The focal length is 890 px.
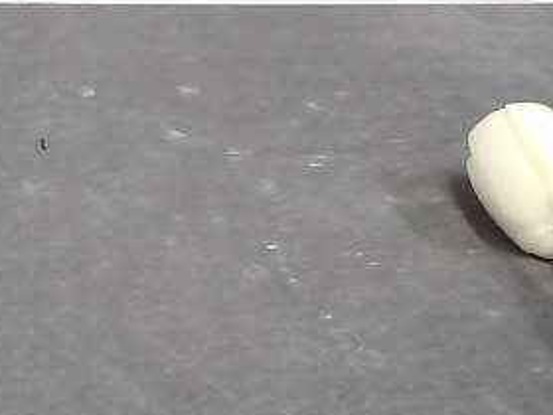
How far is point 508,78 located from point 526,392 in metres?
0.355

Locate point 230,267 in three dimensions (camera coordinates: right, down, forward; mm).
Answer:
(-20, 27, 396)

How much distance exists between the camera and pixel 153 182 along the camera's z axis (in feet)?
1.525

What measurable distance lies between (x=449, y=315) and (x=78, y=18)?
1.423 feet

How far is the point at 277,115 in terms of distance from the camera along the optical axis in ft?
1.834

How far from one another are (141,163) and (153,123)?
5.5 cm

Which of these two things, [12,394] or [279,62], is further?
[279,62]

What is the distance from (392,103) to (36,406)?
35.5 cm

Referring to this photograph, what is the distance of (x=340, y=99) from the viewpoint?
1.938ft

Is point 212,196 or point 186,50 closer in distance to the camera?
point 212,196

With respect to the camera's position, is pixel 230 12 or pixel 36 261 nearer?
pixel 36 261

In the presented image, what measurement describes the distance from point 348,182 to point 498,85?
198 mm

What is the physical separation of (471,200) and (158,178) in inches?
6.36

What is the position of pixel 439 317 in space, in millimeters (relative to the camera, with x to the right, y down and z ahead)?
(67, 46, 377)

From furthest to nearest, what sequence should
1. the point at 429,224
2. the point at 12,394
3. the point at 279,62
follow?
the point at 279,62, the point at 429,224, the point at 12,394

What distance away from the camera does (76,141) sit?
0.502m

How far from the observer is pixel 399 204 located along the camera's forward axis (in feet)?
1.536

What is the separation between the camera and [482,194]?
43.4 cm

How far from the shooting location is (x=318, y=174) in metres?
0.492

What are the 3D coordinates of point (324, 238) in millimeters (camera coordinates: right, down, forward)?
(23, 15, 429)

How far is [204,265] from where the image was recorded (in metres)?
0.396

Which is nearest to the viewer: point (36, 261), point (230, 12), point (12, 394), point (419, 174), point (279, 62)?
point (12, 394)

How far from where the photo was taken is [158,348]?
0.338 meters
